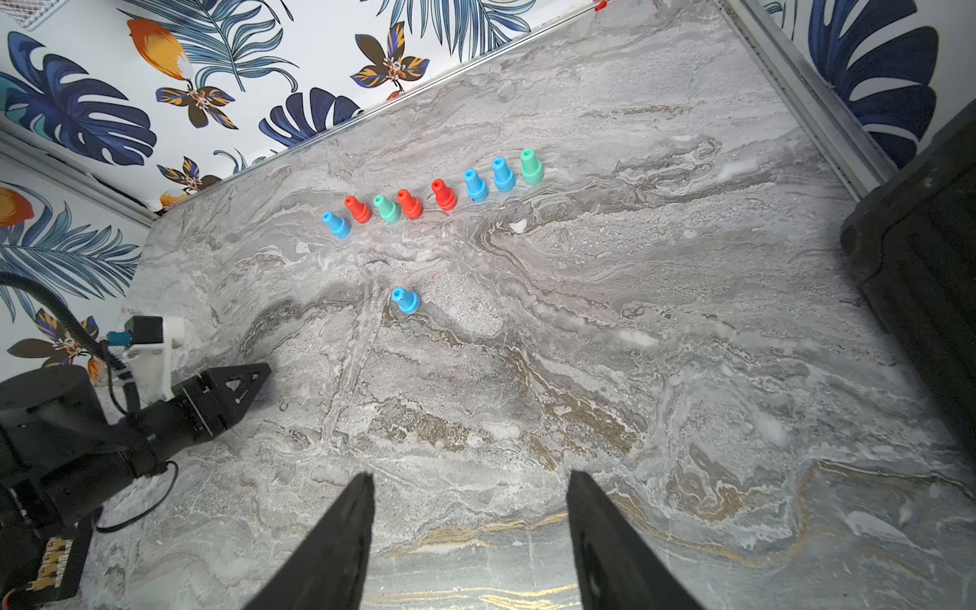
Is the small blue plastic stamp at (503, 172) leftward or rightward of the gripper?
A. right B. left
A.
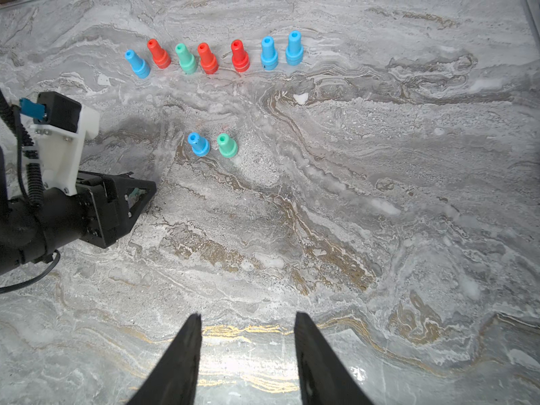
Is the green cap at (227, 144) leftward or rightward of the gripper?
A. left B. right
A.
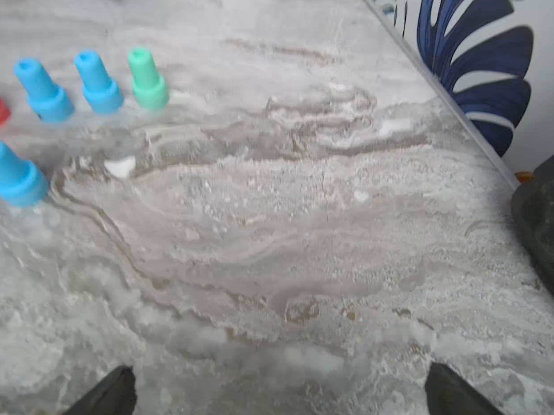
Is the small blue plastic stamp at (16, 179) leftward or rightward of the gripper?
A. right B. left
B.
